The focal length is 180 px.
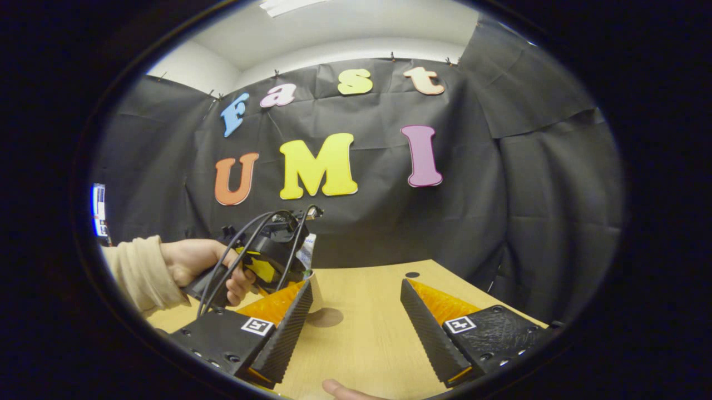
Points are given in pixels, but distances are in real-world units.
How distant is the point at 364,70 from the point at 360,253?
117.4 centimetres

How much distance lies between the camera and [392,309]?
0.385m

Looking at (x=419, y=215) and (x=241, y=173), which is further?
(x=241, y=173)

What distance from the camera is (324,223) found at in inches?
29.45

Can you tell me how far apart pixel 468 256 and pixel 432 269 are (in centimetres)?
20.9

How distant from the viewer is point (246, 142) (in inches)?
32.34

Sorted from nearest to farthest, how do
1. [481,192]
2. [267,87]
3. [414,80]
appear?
[481,192] < [414,80] < [267,87]

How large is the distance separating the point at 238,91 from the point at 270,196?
1.110 metres

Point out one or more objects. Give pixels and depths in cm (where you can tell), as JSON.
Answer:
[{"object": "brown coaster", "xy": [325, 317], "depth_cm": 36.2}, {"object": "beige sleeve", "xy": [134, 272]}]

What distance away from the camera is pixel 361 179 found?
736mm

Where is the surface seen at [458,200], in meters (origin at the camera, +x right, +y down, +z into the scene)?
(0.425, -0.020, 0.667)

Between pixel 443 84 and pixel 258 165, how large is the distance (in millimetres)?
1130

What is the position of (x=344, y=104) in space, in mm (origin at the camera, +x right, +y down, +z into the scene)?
(-73, -598, 791)

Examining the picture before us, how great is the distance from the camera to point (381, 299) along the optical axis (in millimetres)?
446

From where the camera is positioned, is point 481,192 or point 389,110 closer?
point 481,192

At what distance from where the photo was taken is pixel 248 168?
0.804 meters

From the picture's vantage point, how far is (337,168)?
75.3cm

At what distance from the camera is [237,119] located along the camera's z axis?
2.760ft
